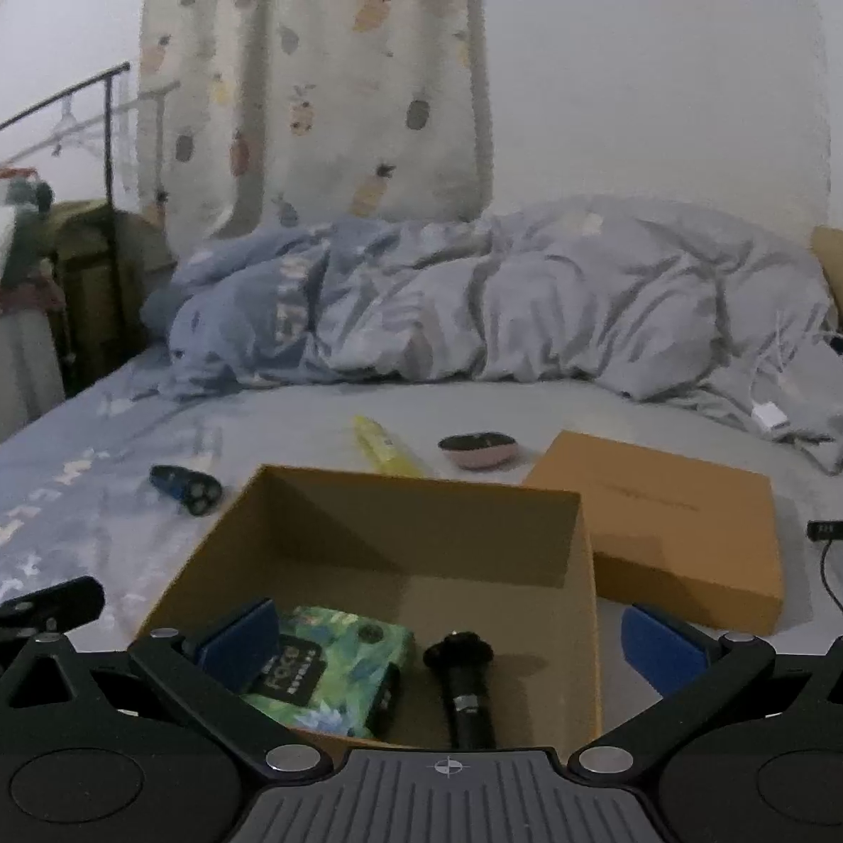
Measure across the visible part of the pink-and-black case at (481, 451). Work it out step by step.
True span ≈ 10.4 cm
Opposite edges: (444, 455), (519, 447)
Apparent span = √((519 − 444)² + (455 − 447)²) = 75 px
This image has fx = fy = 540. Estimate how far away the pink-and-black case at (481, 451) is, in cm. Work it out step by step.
Depth = focal length × true span ÷ apparent span = 540 × 10.4 ÷ 75 = 74.9 cm
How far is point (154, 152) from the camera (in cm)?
130.7
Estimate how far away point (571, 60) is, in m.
1.116
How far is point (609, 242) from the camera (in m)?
1.060
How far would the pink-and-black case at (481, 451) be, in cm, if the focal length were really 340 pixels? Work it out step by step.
Depth = focal length × true span ÷ apparent span = 340 × 10.4 ÷ 75 = 47.1 cm
